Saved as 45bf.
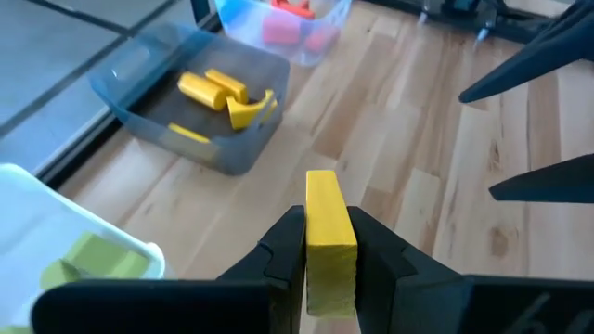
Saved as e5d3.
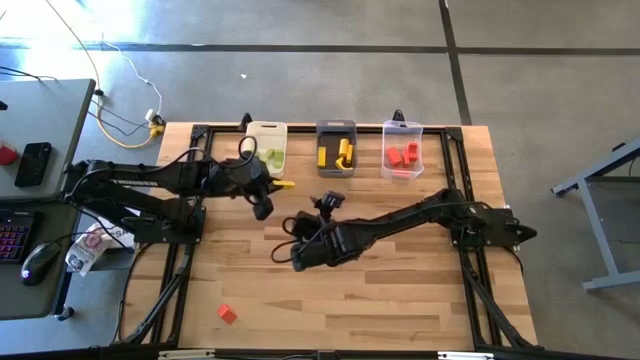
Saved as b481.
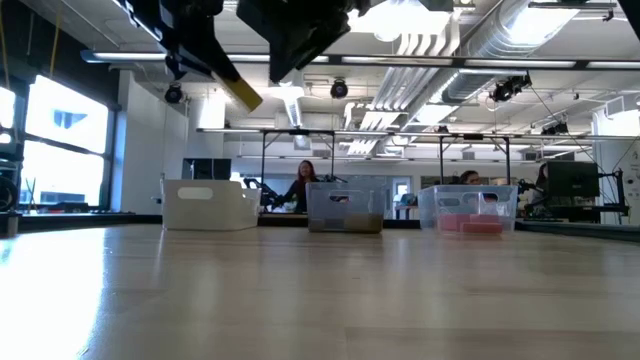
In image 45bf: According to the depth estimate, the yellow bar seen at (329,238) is 3.2 inches from the camera.
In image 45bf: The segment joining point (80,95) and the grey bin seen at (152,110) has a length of 63.7 inches.
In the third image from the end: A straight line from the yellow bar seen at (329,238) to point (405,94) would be 16.5 inches long.
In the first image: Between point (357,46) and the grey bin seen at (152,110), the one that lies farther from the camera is point (357,46).
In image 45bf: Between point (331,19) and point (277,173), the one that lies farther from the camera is point (331,19).
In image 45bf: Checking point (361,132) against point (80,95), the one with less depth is point (361,132).
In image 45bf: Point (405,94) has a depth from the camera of 17.7 inches.
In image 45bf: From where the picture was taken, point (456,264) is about 12.3 inches away.
